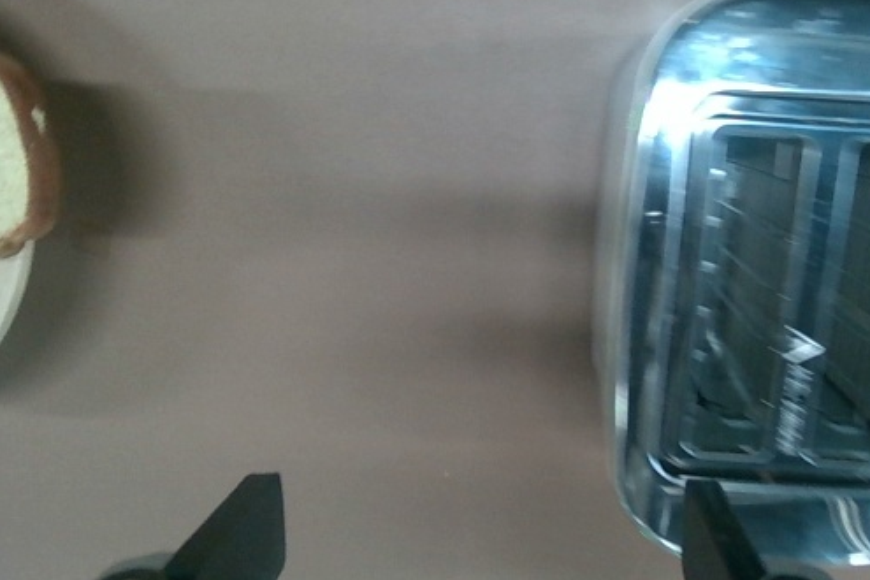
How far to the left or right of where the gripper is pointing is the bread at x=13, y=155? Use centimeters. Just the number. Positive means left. +30.6
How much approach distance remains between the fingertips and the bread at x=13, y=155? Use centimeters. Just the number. 26.3
